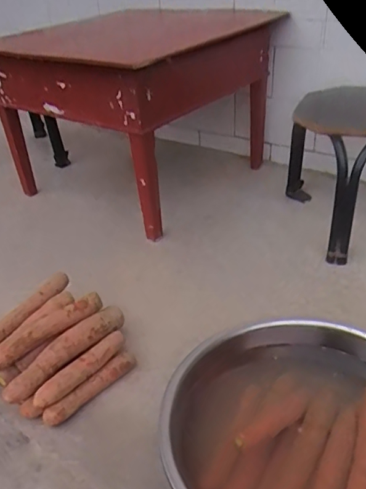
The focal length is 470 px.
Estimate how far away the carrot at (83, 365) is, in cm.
79.4
